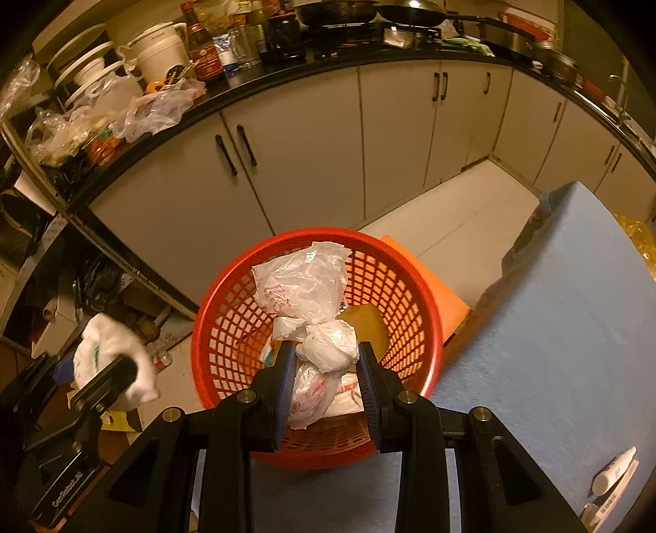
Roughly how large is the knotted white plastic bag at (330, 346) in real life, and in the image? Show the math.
True size ≈ 2.7 cm
Edge pixels: (297, 354), (357, 341)
Size in pixels = sqrt((357 - 297)^2 + (354 - 341)^2) = 61 px
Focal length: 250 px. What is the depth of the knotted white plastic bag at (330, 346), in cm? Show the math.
Distance from the camera = focal length * true size / size in pixels = 250 * 2.7 / 61 = 11.1 cm
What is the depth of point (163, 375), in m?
0.927
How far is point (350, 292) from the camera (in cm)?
28.9
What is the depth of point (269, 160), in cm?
61.5
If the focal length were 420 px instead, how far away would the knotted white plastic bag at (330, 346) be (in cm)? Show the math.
Distance from the camera = focal length * true size / size in pixels = 420 * 2.7 / 61 = 18.6 cm
